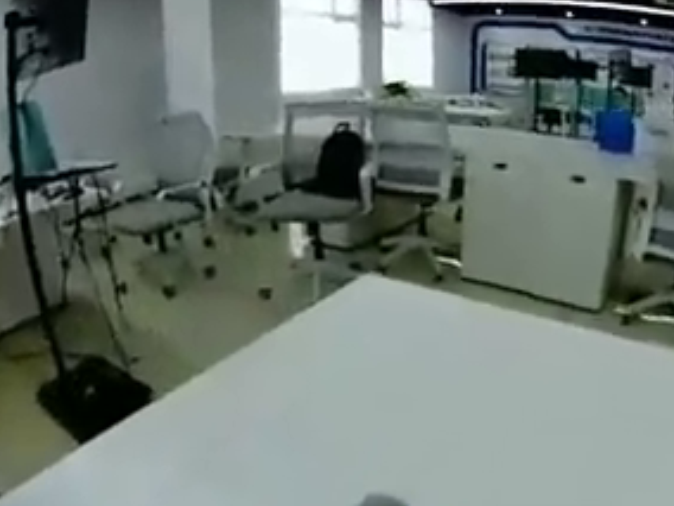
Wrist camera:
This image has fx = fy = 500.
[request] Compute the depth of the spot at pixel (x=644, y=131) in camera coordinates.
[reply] 240.9 centimeters
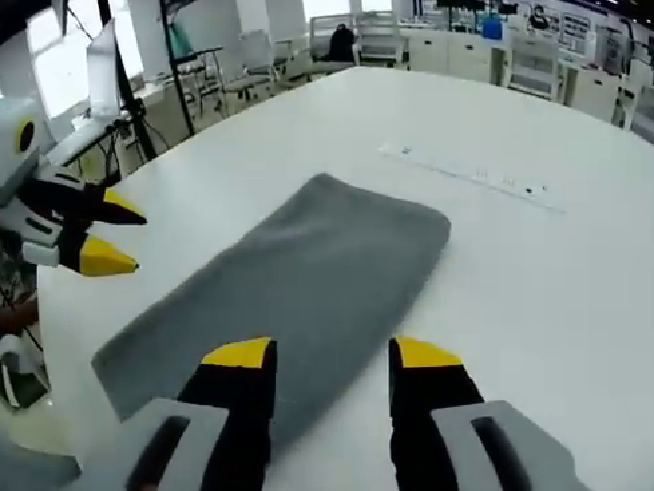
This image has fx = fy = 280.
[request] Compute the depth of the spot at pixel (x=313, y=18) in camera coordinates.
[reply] 216.2 centimeters
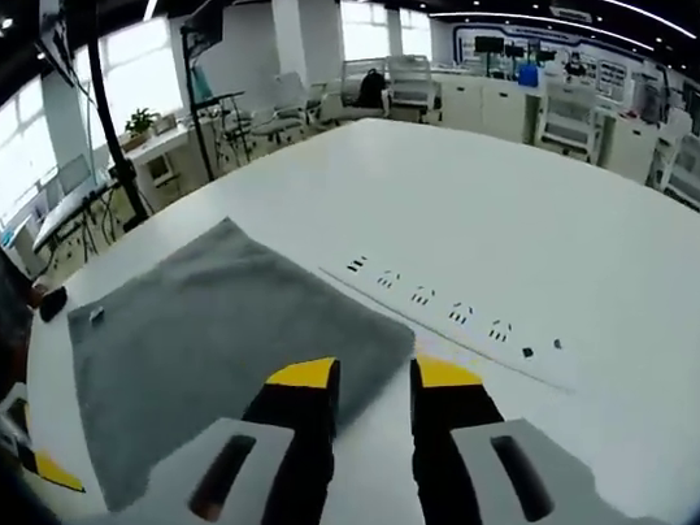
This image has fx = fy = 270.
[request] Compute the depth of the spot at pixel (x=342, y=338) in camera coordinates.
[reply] 23.9 centimeters
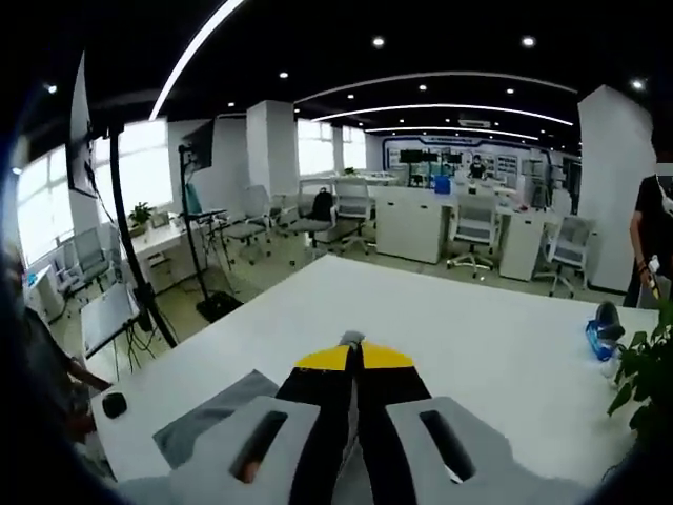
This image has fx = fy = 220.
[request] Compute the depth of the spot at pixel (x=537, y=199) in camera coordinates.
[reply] 211.0 centimeters
